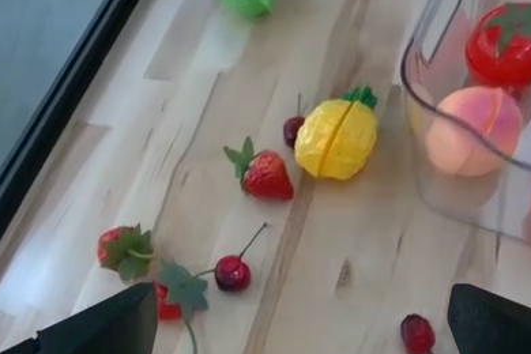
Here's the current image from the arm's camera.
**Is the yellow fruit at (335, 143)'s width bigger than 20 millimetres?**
yes

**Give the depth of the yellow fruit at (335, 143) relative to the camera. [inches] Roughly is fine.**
11 inches

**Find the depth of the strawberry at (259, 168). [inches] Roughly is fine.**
12 inches

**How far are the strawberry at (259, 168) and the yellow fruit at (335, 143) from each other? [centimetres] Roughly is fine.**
5 centimetres

